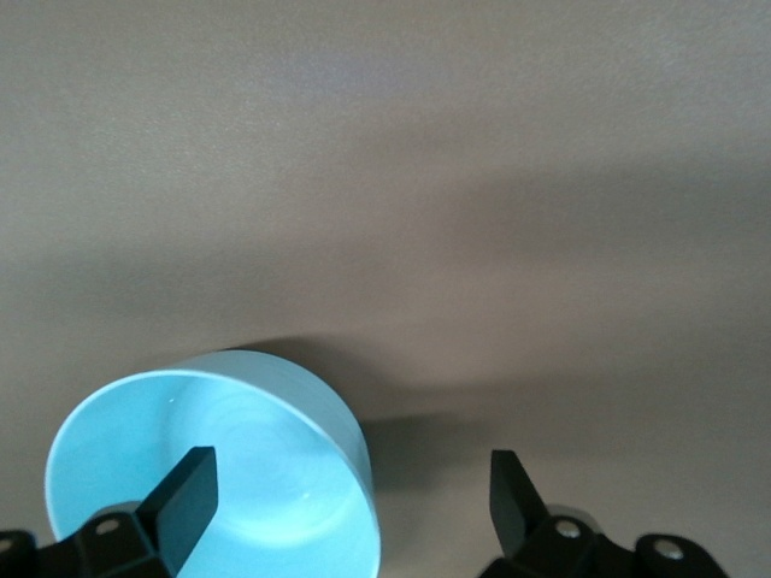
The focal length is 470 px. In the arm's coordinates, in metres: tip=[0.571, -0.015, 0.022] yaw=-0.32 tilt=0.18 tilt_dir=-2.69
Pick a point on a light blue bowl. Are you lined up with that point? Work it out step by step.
Light blue bowl: at (295, 517)
Going straight down, the gripper lands at: (362, 446)
Error right in the image ≈ -0.034 m
Error up in the image ≈ -0.048 m
Image right, in the arm's axes = (cos(yaw), sin(yaw)) = (cos(-0.32), sin(-0.32)) = (0.949, -0.315)
Image up, in the arm's axes = (-sin(yaw), cos(yaw)) = (0.315, 0.949)
Move = error right × image right + error up × image up = -0.034 × (0.949, -0.315) + (-0.048) × (0.315, 0.949) = (-0.047, -0.035) m
Goal = tip + move = (0.571, -0.015) + (-0.047, -0.035) = (0.524, -0.050) m
Distance to move = √((-0.047)² + (-0.035)²) = 0.059 m
Lined up (within 0.02 m)? 0.059 ≥ 0.02, so no
